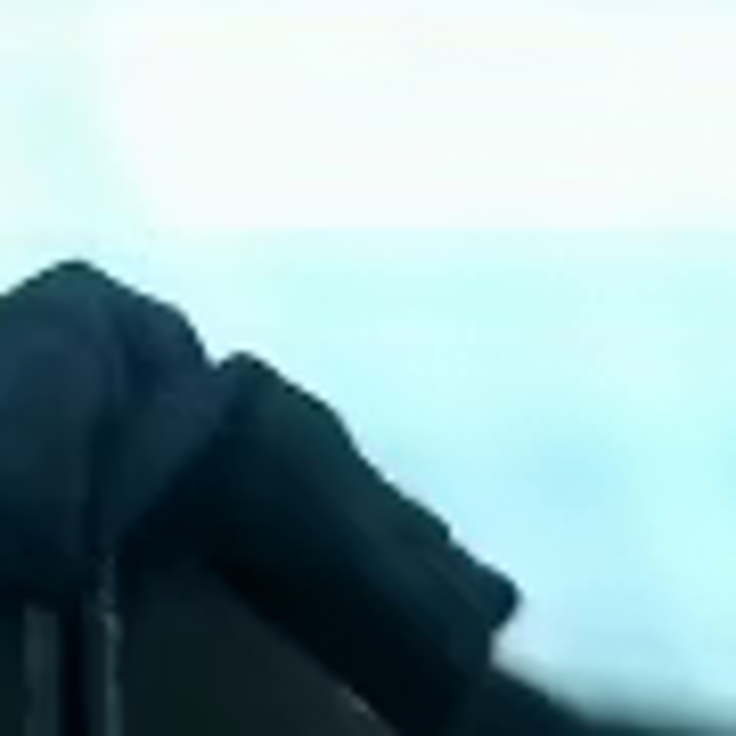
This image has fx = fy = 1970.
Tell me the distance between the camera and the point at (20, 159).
Approx. 66.3 centimetres
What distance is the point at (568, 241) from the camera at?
Approx. 73.3 centimetres
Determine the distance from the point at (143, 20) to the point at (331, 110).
Approx. 7.7 centimetres
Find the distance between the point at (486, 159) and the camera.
Approx. 73.8 centimetres
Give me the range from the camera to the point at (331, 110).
Approx. 72.4 centimetres
